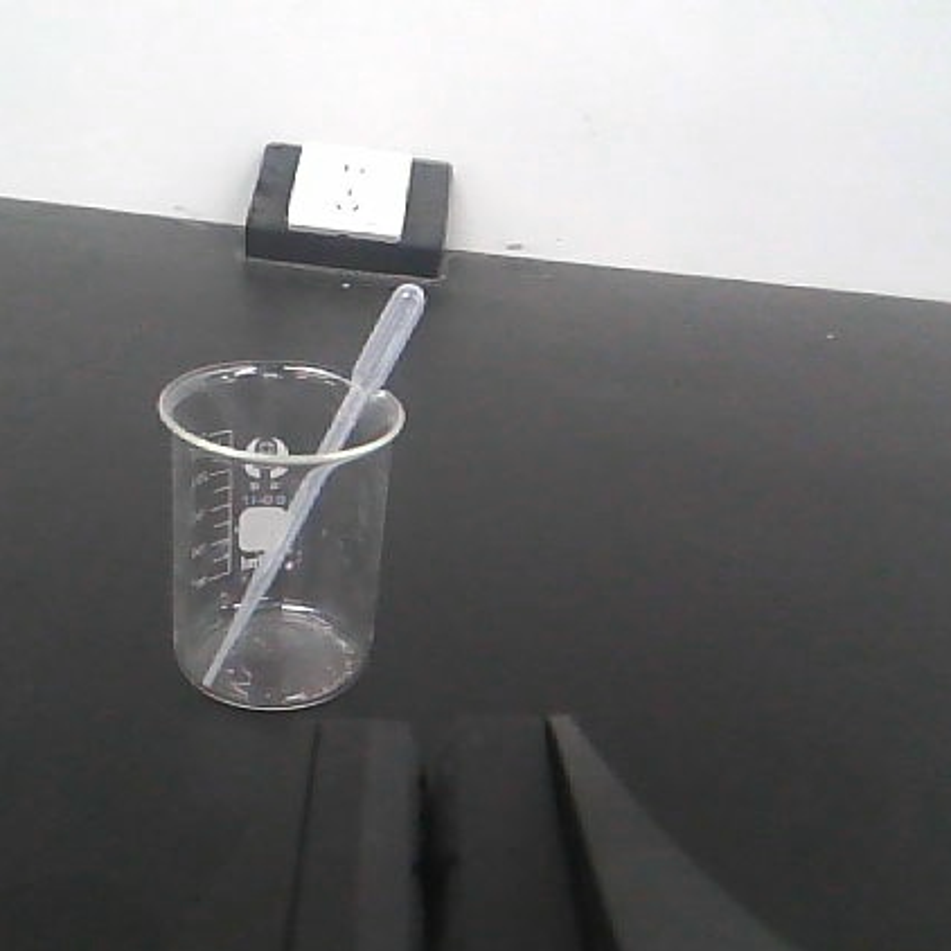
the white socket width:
8.7 cm
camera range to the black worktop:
48.9 cm
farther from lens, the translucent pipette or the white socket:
the white socket
